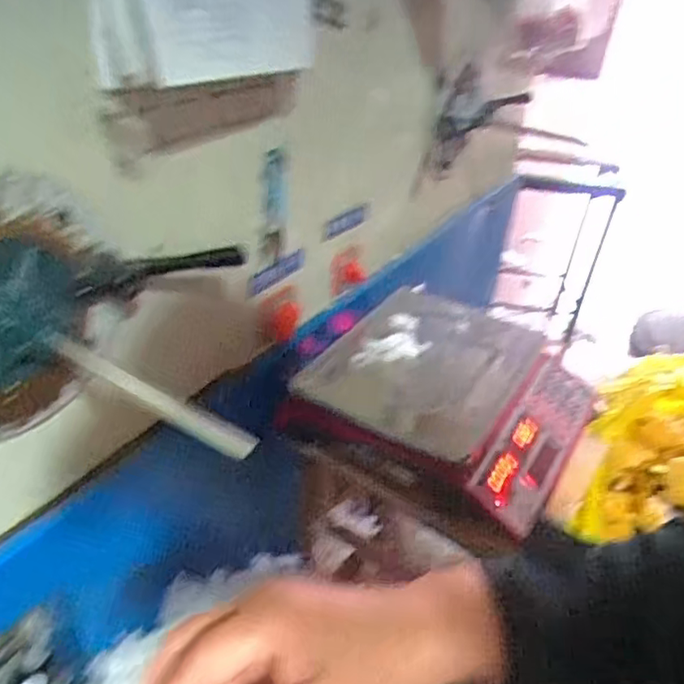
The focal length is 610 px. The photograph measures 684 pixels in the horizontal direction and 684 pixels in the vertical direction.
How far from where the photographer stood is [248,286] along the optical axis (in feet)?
2.209

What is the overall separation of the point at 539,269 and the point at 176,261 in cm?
169.6

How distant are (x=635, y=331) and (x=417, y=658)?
72.44 inches

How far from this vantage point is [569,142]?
52.37 inches

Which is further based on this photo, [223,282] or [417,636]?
[223,282]

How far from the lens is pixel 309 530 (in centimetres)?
84.0

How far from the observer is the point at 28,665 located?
611 mm

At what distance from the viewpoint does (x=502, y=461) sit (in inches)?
26.39

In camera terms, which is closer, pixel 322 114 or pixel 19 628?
pixel 19 628

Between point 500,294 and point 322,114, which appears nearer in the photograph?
point 322,114

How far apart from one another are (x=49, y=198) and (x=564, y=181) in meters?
1.426

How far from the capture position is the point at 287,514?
817 millimetres

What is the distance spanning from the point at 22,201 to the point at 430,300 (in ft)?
2.020

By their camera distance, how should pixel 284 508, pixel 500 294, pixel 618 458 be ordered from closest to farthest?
pixel 284 508 → pixel 618 458 → pixel 500 294

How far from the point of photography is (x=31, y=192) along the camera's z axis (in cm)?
39.8

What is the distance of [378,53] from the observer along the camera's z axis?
63.6 cm

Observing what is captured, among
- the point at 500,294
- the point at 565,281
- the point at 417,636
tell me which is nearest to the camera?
the point at 417,636

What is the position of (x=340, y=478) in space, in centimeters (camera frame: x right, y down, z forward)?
(-0.2, 17.7, 78.7)

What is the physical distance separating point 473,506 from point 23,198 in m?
0.512

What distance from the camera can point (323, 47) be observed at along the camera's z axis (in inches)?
22.11

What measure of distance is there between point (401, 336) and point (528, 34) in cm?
58.5

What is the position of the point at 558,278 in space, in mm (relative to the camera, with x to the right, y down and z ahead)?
(711, -209, 1990)

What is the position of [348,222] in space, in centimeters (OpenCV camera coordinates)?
(0.8, -15.6, 79.1)
